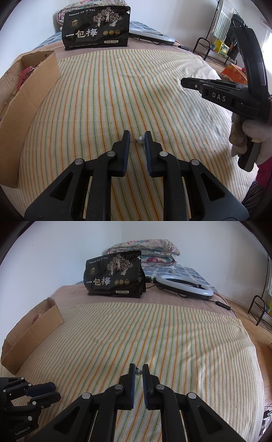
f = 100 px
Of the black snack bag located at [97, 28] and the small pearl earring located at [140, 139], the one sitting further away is the black snack bag.
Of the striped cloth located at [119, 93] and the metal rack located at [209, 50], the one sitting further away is the metal rack.
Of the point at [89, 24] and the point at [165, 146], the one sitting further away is the point at [89, 24].
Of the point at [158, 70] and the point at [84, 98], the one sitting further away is the point at [158, 70].
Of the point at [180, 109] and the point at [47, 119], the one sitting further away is the point at [180, 109].
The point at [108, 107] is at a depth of 14.9cm.
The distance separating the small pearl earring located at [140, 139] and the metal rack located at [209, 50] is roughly 187.3cm.
